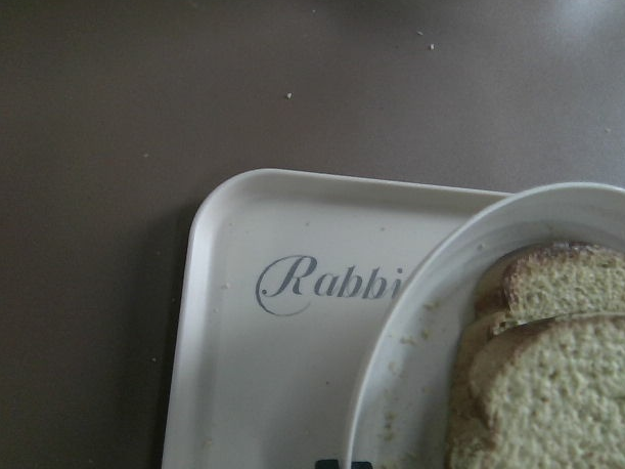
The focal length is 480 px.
In this picture, how far from the camera is pixel (35, 171), in cm? Use a full sentence. From the viewpoint of this photo, pixel (35, 171) is 20.6 centimetres away.
Measure pixel (35, 171) to pixel (251, 361), straight line. I need it in cm. Use a full sentence. In the real scene, pixel (35, 171) and pixel (251, 361) are separated by 12.5 centimetres, point to point.
Camera distance of pixel (455, 430), in cm? Use a full sentence. Measured from the camera, pixel (455, 430) is 15.5 centimetres away.
From the camera, how far is pixel (202, 236), in cm? Use a full sentence. Relative to the camera, pixel (202, 236) sits at a depth of 20.4 centimetres.
What distance is pixel (505, 136) from the camera at, in cm? Use a full sentence. The range from the camera to pixel (505, 136) is 25.6 centimetres.
How far does pixel (533, 137) lie from the point of view of this shot, in cm? Use a full sentence. From the viewpoint of this photo, pixel (533, 137) is 25.9 centimetres away.
Pixel (172, 262) — depth, in cm? Use a full sentence. From where the picture was taken, pixel (172, 262) is about 20.5 centimetres away.
